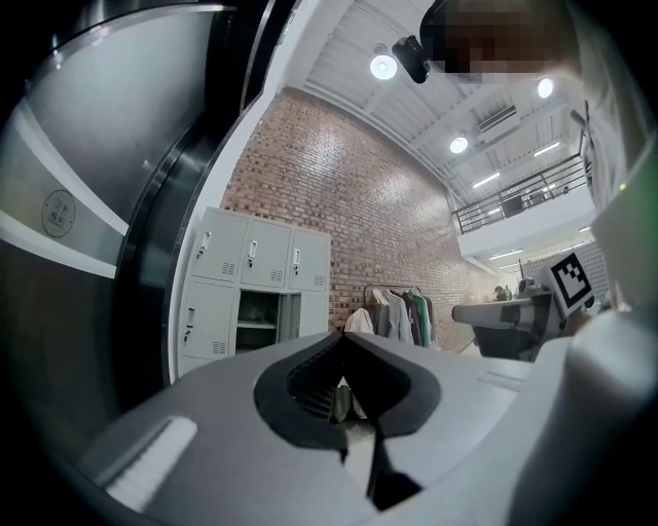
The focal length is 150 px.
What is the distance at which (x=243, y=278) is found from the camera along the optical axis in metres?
0.78

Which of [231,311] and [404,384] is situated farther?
[231,311]

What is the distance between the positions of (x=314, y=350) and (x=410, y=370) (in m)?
0.05

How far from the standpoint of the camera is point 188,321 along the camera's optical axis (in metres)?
0.59

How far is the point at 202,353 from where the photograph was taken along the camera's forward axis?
581mm

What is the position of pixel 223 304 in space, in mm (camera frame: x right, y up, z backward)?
(-545, -251, -699)

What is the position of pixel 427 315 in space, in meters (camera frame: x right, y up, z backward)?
(0.961, -0.582, -1.312)

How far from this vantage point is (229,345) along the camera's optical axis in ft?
2.17

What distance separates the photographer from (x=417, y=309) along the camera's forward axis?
1.36 meters

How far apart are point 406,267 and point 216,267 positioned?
2.06 meters

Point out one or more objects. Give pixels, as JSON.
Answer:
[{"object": "point", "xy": [344, 338]}]

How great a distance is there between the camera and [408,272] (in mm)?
1957

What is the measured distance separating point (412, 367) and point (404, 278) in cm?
207.7

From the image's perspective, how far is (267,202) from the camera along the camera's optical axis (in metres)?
1.32

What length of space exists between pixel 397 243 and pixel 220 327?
6.689 ft

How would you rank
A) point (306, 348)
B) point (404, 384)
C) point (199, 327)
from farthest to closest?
point (199, 327), point (306, 348), point (404, 384)

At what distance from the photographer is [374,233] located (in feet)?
5.97

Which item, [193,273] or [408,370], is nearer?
[408,370]
